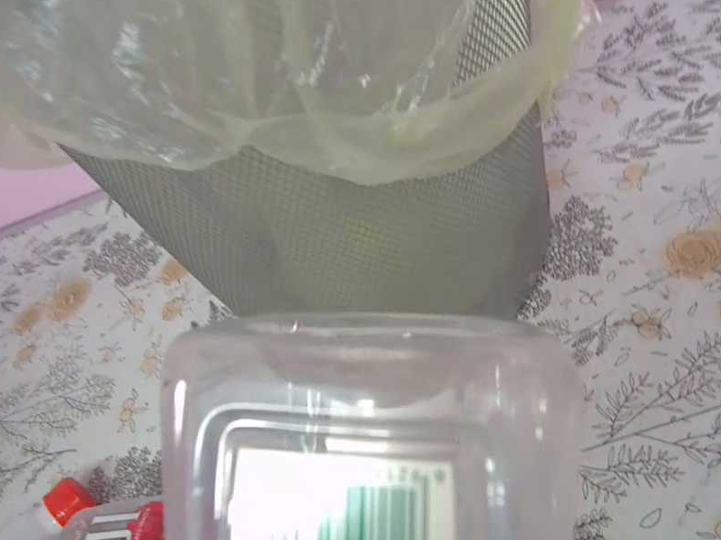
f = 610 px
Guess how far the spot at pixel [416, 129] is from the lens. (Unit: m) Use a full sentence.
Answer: The camera sees the spot at pixel [416, 129] at a depth of 0.204 m.
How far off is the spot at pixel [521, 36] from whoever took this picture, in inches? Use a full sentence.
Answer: Measured from the camera, the spot at pixel [521, 36] is 8.3 in away.
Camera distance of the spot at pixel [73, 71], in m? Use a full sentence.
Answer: Measured from the camera, the spot at pixel [73, 71] is 0.155 m away.
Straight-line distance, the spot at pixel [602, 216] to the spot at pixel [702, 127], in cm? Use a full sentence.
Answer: Measured point to point, the spot at pixel [602, 216] and the spot at pixel [702, 127] are 8.7 cm apart.
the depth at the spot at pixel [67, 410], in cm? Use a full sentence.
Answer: The spot at pixel [67, 410] appears at a camera distance of 45.1 cm.
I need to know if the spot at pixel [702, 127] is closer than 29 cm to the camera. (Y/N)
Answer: N
